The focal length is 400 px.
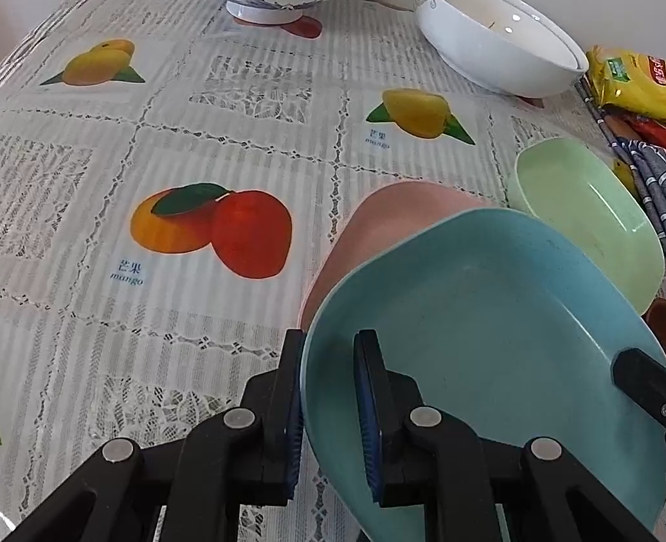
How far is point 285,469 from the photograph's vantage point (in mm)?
71

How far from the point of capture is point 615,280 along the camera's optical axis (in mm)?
244

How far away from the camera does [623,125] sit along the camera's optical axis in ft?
1.248

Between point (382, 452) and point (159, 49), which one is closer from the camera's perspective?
point (382, 452)

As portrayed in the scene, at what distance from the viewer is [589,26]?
1.277ft

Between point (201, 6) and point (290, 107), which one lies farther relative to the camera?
point (201, 6)

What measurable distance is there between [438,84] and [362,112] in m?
0.102

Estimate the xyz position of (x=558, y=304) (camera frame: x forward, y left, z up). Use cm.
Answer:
(15.5, -10.0, -1.6)

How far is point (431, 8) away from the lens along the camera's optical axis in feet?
0.907

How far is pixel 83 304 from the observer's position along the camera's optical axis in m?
0.156

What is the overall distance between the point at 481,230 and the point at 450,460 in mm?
105

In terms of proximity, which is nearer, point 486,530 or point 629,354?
point 486,530

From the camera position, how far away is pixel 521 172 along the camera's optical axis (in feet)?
0.827

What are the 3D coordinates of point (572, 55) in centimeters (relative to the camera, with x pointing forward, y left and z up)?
(31.5, -25.4, 22.0)

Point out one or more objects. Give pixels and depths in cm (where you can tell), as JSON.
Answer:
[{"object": "table", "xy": [79, 193], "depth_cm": 18.1}, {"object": "nested white bowls", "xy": [497, 32]}]

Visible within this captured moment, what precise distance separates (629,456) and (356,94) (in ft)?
0.902

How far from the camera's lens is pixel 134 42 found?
25.0 cm

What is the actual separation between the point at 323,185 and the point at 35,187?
17.0 centimetres
